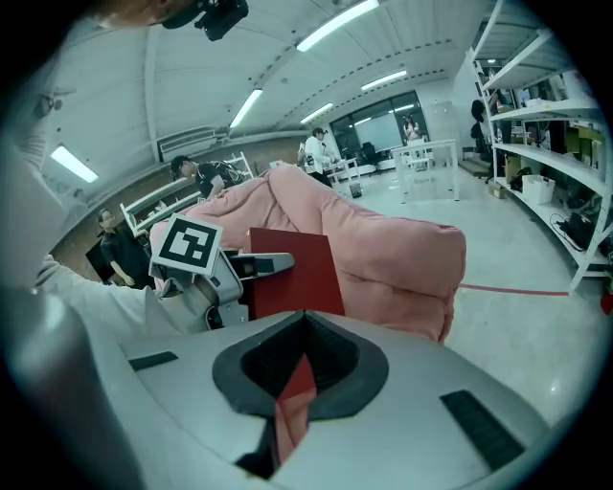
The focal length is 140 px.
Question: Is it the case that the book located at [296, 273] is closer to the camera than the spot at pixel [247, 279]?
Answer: No.

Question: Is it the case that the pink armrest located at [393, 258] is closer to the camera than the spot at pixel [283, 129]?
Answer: Yes.

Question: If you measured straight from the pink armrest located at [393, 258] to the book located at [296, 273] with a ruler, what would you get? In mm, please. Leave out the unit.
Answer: 221

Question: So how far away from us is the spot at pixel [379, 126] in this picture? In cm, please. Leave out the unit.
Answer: 367.8

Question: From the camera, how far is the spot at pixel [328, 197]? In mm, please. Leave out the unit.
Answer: 472

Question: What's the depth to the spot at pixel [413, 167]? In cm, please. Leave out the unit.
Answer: 249.1

